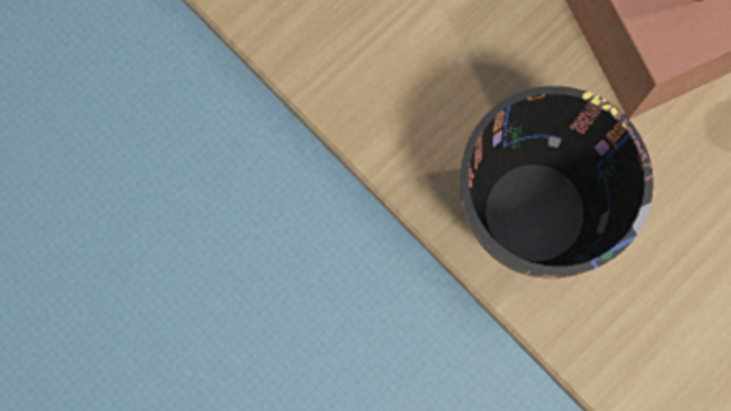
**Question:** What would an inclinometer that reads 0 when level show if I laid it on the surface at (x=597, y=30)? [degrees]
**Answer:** 90°

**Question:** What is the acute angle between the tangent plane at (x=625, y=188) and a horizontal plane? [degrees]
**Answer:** 85°

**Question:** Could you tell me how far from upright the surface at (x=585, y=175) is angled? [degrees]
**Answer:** 12°

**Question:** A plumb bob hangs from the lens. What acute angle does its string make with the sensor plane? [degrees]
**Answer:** 79°

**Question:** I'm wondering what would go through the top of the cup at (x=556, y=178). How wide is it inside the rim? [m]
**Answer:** 0.062 m

